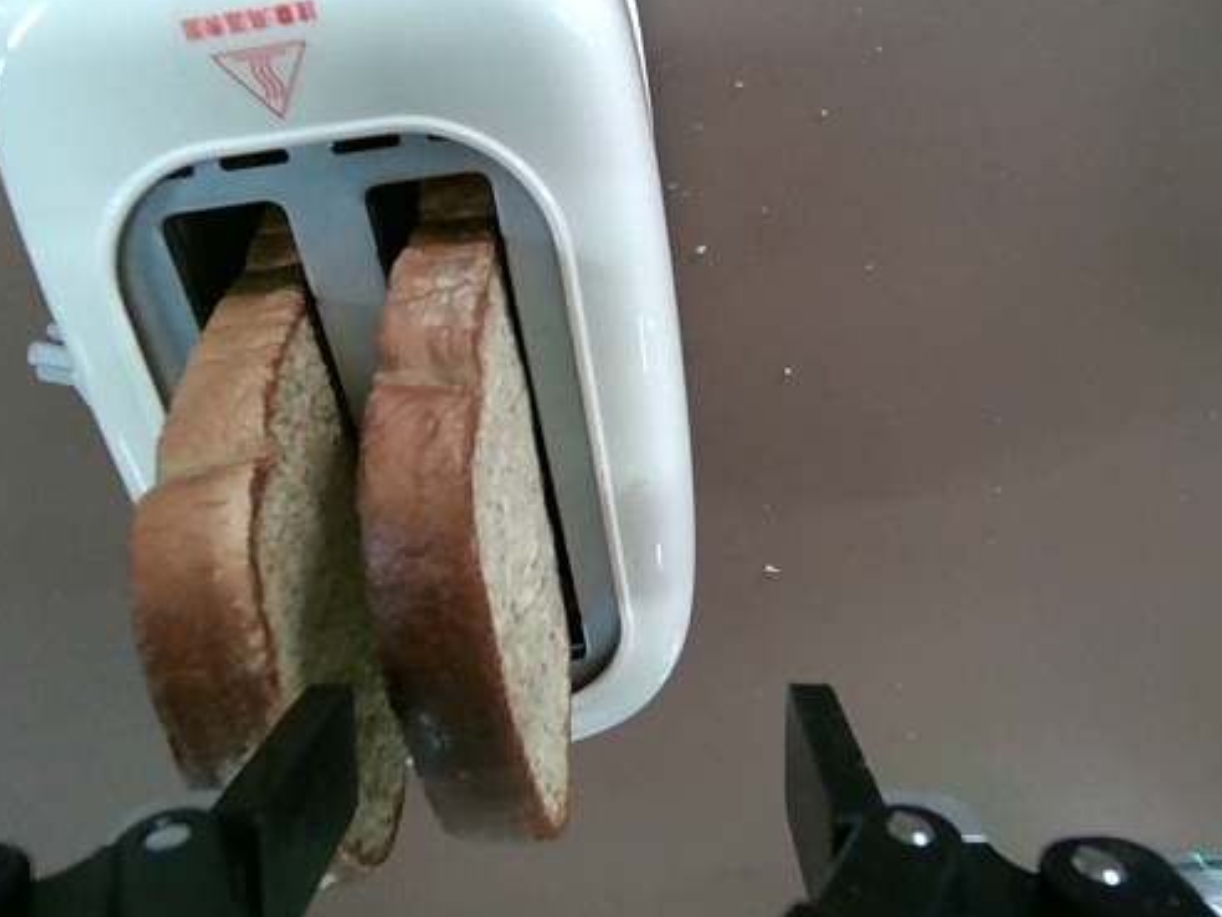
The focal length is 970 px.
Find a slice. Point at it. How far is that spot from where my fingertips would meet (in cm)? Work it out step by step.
Where the fingertips would meet: at (571, 719), depth ≈ 16.4 cm
Slice: at (468, 523), depth ≈ 14.9 cm
Forward = object depth - fingertip depth = 14.9 - 16.4 = -1.5 cm
Right of the fingertips ≈ -1.5 cm
Down from the fingertips ≈ -3.6 cm
Total distance = sqrt(forward^2 + right^2 + down^2) = sqrt((-1.5)^2 + (-1.5)^2 + (-3.6)^2) = 4.2 cm
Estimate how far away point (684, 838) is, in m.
0.521
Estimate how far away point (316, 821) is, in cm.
13.7
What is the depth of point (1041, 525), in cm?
43.5
